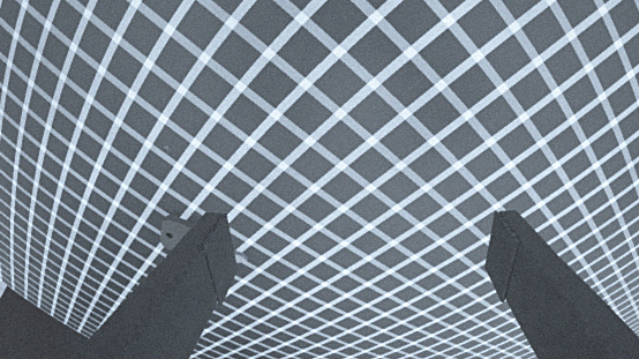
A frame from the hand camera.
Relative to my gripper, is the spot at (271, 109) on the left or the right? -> left
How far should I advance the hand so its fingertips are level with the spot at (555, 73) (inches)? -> 1.0
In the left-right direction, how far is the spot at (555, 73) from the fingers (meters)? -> right 0.070
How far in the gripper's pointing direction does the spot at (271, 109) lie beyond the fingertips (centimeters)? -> 3.0
